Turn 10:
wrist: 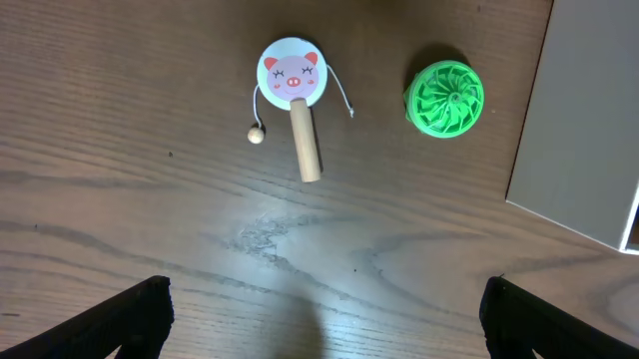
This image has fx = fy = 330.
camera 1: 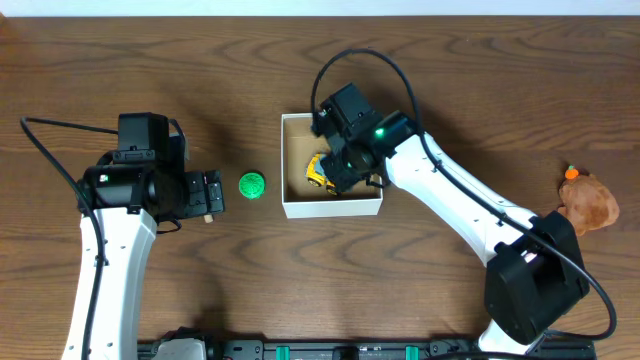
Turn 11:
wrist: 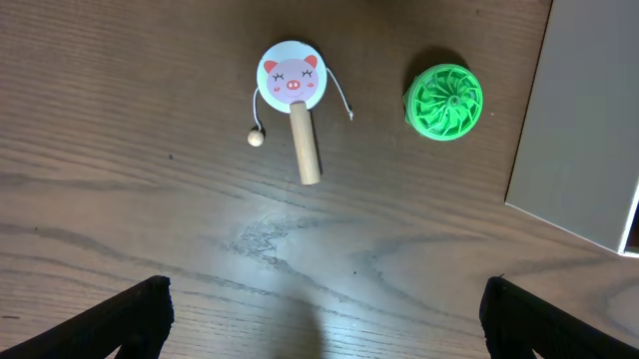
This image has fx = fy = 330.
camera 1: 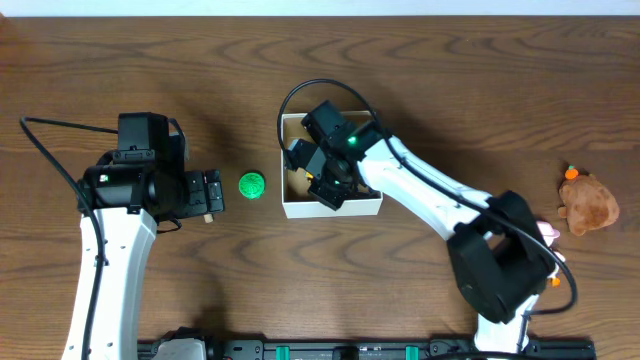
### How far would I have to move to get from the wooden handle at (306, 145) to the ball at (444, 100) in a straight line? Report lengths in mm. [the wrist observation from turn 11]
99 millimeters.

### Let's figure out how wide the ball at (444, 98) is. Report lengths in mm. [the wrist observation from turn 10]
52 millimeters.

